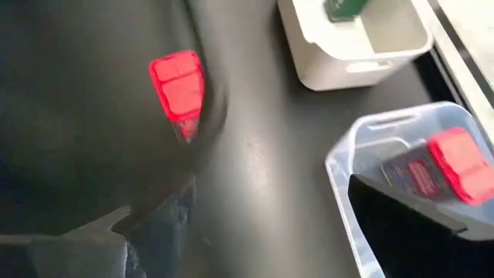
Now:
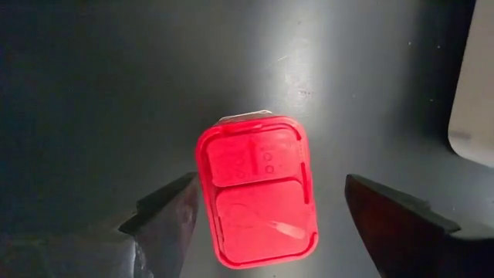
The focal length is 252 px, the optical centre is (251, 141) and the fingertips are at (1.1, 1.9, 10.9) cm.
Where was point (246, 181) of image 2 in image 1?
[176, 76]
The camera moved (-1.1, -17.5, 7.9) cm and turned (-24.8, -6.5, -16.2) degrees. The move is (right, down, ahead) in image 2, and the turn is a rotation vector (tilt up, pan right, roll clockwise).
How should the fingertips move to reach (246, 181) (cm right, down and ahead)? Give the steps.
Match in image 1: (176, 76)
Lens distortion: small
Without the rotation = (176, 76) rotated by (24.8, 6.5, 16.2) degrees = (235, -81)
Parallax in y = -81 - 181 = -262 px
Pixels from centre = -81 - 141 = -222 px
Depth = (focal length · move down - pixels from centre · move ahead) / parallax = (252 · (-17.5) - (-222) · 7.9) / (-262) = (-4410 - (-1753.8)) / (-262) = -2656.2 / (-262) = 10.1 cm
Right of the camera = (x - centre x) · depth / focal length = (246 - 251) · 10.1 / 252 = -0.2 cm
Down from the camera = (y - centre y) · depth / focal length = (181 - 141) · 10.1 / 252 = 1.6 cm
Offset = (right, down, depth) - fingertips = (-0.2, 1.6, 10.1) - (1.1, 1.9, 10.9) = (-1.3, -0.3, -0.8) cm
Is that point where the fingertips would close? yes
